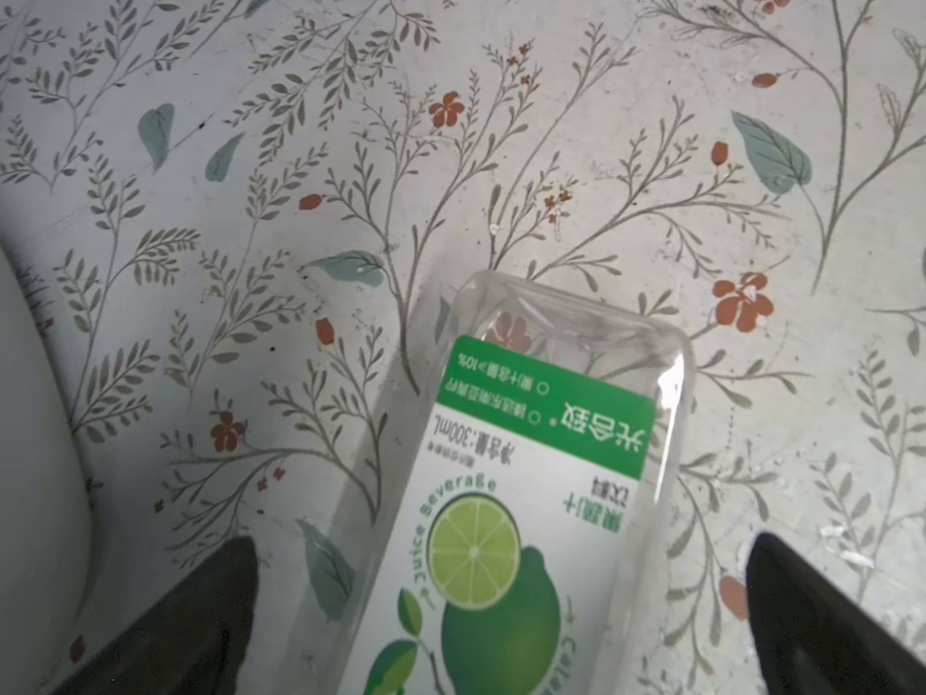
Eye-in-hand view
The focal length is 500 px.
How far left or right of the fingertips is the lime-label bottle seen at <526, 451>?
=> 0.8 cm right or so.
How far must the jaws travel forward to reach the level of the lime-label bottle seen at <526, 451>?
=> Approx. 2.7 cm.
